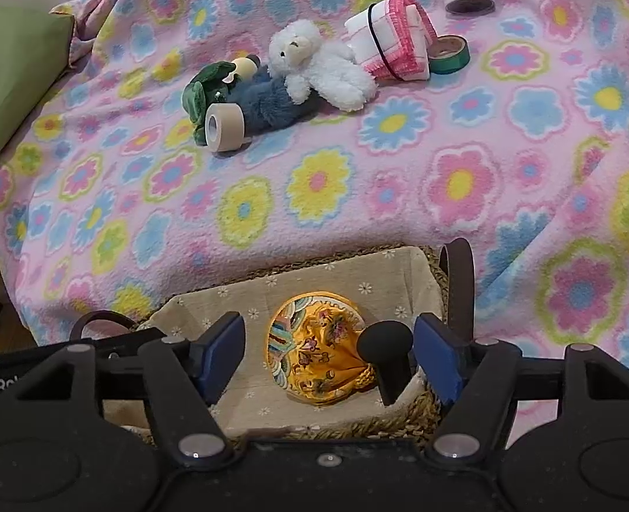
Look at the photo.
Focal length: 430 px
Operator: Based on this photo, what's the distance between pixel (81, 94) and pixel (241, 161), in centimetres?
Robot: 39.1 cm
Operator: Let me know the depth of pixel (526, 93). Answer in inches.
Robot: 12.3 in
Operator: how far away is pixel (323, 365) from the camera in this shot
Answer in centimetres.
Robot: 29.4 cm
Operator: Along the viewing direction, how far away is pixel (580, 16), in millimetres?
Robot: 311 mm
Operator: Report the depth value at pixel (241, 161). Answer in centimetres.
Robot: 40.7 cm
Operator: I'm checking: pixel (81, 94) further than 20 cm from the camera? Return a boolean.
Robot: True
